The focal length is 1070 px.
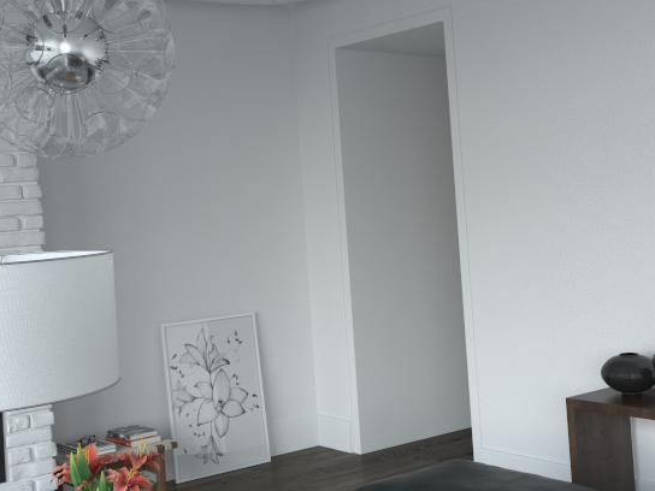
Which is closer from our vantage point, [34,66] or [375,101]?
[34,66]

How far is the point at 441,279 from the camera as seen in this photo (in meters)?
6.91

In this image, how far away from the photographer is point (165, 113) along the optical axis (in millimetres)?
6136

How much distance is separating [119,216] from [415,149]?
6.45 ft

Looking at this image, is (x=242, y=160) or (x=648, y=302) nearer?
(x=648, y=302)

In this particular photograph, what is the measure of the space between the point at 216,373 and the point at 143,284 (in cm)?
69

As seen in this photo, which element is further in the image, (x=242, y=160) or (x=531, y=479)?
(x=242, y=160)

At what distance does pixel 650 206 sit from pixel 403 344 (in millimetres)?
2332

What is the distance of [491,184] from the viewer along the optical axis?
5.46 metres

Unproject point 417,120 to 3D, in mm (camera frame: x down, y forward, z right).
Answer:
(-796, 6793, 572)

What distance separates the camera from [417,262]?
6.78m

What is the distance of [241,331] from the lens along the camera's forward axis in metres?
6.41

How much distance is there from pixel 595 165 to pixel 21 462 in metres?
2.99

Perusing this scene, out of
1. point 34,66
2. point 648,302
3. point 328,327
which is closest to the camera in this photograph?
point 34,66

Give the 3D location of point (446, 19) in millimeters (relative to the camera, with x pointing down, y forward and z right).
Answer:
(-1199, 5620, 631)

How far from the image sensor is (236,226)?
643 cm

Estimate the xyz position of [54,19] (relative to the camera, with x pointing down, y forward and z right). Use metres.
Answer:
(-0.53, 2.45, -0.64)

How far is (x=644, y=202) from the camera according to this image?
4.74 m

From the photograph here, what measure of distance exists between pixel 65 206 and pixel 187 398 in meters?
1.31

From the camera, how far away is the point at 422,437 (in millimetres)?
6789

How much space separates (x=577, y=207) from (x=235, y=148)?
225cm

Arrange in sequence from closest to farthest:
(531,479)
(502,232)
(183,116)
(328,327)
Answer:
(531,479) < (502,232) < (183,116) < (328,327)

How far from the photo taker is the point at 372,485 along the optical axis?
4.08 metres
